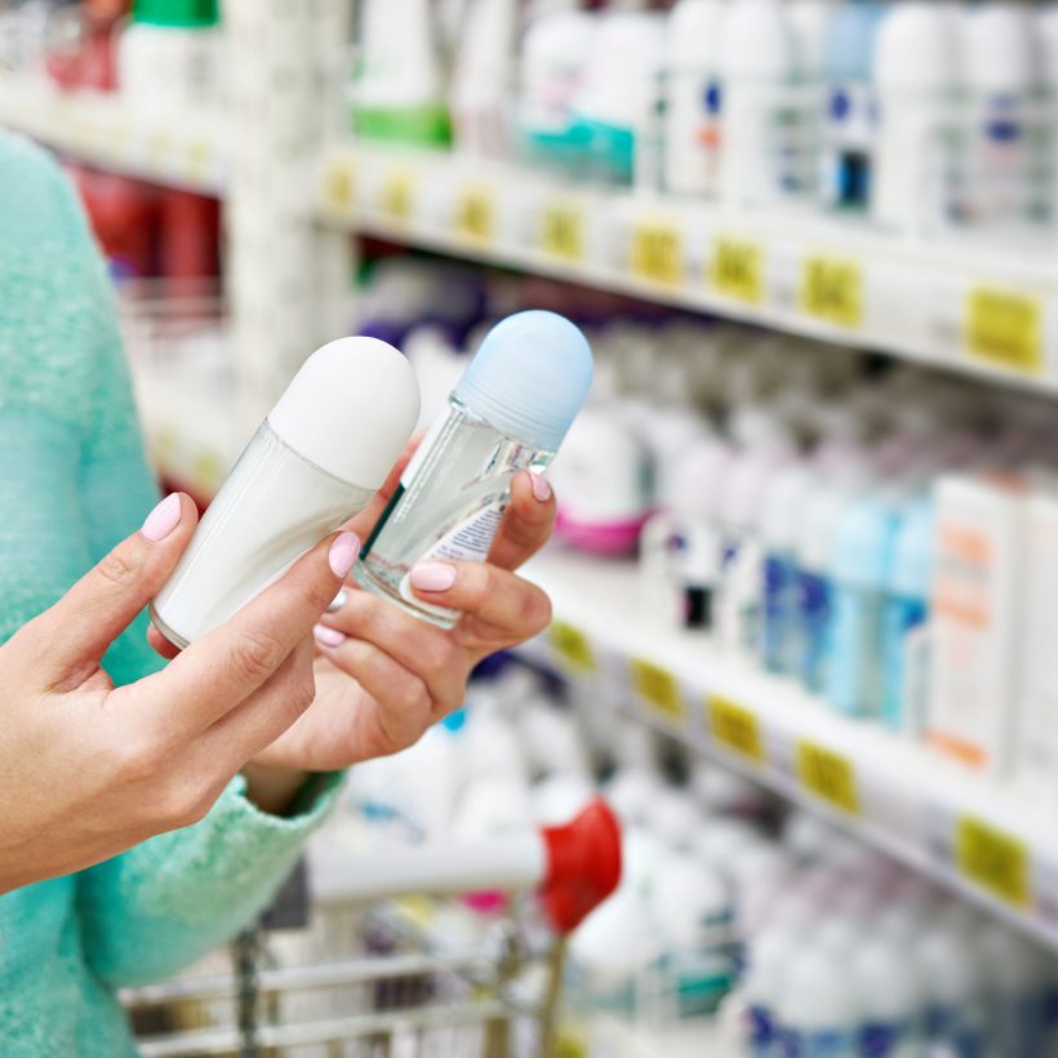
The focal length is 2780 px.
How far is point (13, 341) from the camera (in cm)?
86.4
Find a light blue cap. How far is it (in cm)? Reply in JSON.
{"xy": [529, 377], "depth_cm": 79.0}
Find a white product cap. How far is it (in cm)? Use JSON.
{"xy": [350, 409], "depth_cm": 74.1}
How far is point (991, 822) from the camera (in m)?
1.13
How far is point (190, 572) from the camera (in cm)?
74.9
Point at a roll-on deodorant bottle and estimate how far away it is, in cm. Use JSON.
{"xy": [479, 453], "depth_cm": 80.7}
